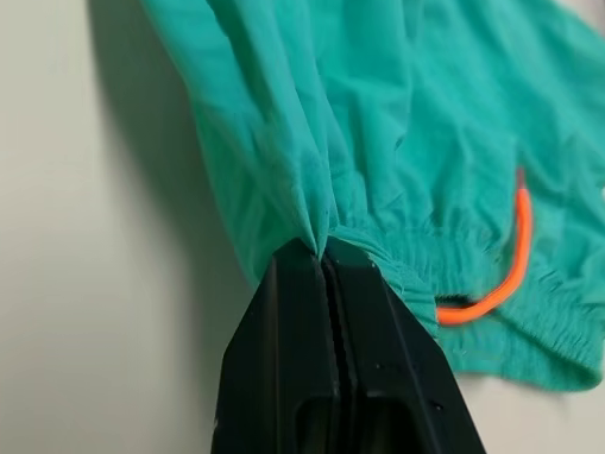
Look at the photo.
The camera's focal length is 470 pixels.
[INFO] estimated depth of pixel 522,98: 0.272 metres.
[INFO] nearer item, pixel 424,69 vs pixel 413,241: Pixel 413,241.
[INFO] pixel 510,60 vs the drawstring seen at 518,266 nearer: The drawstring seen at 518,266.
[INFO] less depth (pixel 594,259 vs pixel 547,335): Pixel 547,335.
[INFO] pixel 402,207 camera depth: 0.173 metres.
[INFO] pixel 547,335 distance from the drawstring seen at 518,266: 0.032 metres.
